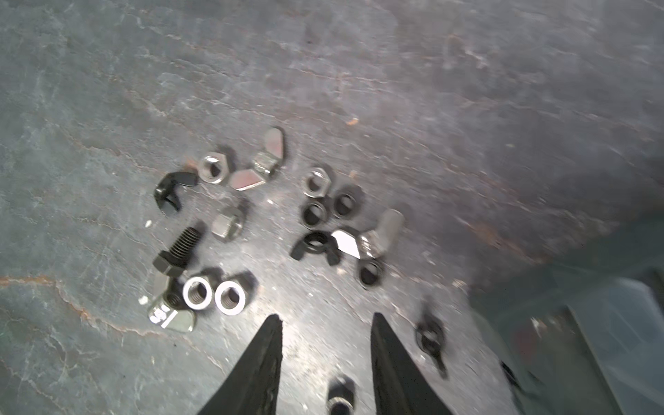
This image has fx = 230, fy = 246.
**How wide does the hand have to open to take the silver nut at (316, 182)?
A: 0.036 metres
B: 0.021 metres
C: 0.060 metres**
B

